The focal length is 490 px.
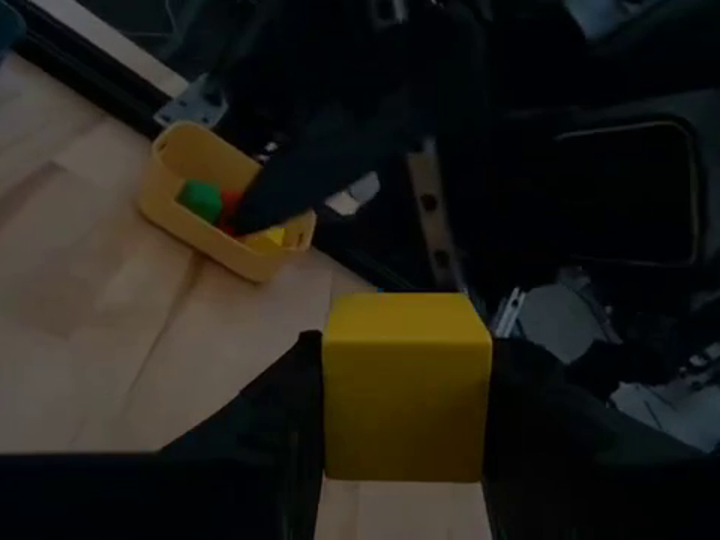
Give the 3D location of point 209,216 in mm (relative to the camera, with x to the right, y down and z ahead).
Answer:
(-135, -47, 434)

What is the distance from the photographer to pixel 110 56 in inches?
20.10

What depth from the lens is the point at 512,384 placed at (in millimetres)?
80

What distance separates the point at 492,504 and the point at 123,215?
38.9 cm

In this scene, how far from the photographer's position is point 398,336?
85mm

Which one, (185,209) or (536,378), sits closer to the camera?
(536,378)

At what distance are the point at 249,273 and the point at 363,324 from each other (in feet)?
1.168

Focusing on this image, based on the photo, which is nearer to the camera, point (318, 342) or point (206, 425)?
point (206, 425)

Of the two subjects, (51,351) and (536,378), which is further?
(51,351)

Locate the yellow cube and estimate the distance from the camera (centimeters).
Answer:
[407, 383], 8.5 centimeters

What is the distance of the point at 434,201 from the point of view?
0.161m

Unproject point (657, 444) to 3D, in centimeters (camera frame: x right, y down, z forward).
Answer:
(3.7, 2.2, 6.0)

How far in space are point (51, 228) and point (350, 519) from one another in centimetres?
29.6

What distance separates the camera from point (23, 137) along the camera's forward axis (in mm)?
382

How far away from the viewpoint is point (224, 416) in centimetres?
6.7

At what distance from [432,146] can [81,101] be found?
17.33 inches

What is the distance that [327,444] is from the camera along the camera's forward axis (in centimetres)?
8.9

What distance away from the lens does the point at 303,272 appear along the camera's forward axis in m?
0.514
